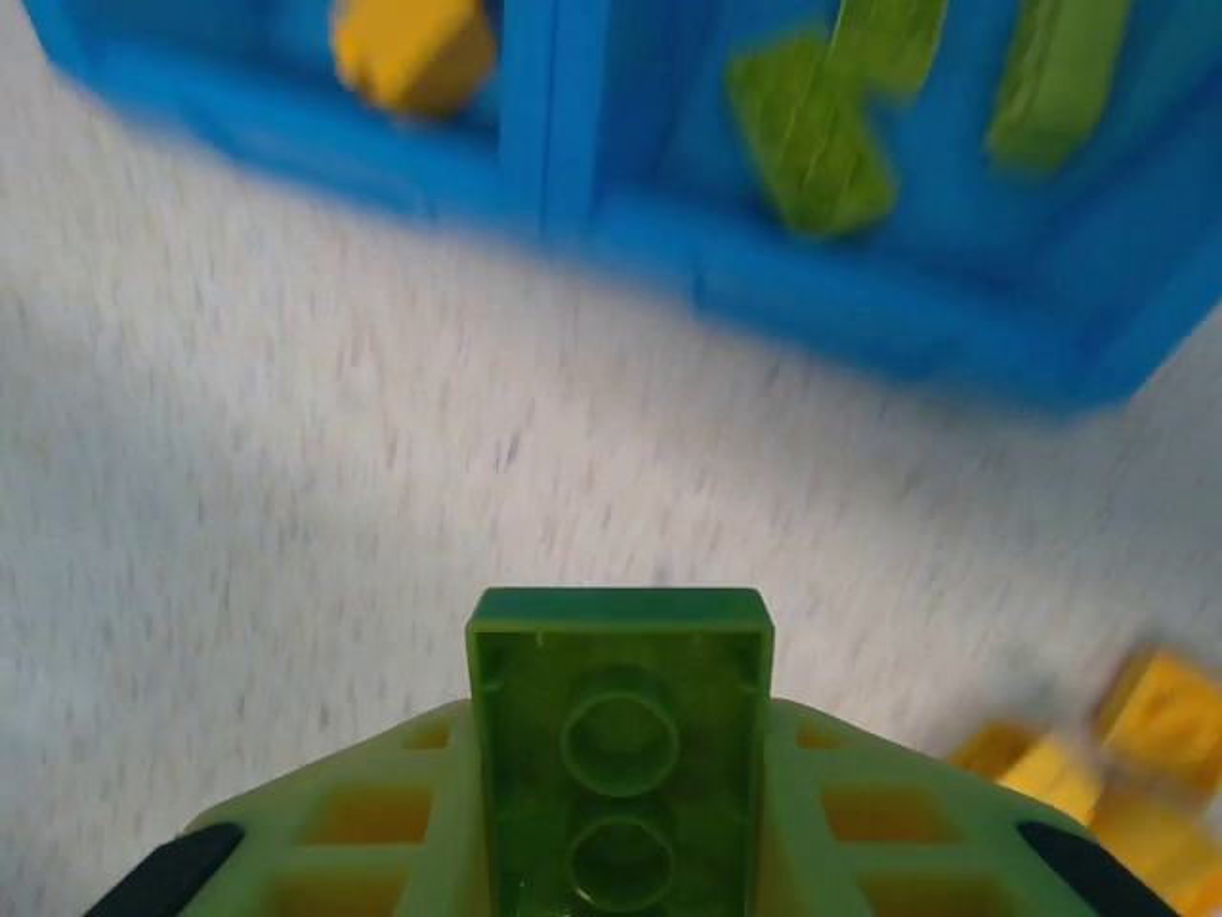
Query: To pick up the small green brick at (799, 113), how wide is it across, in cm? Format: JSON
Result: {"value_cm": 3.6}
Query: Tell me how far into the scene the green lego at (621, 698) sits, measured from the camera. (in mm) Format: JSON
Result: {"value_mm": 78}
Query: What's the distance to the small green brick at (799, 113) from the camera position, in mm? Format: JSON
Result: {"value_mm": 227}
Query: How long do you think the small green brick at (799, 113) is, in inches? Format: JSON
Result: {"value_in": 2.5}
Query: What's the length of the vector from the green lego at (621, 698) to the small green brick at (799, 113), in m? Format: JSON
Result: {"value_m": 0.207}
